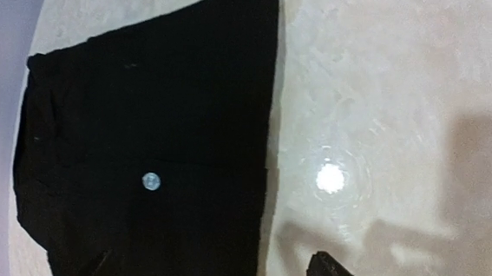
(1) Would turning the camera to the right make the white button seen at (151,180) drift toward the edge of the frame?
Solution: Yes.
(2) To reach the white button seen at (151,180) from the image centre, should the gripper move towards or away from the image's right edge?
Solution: Away from.
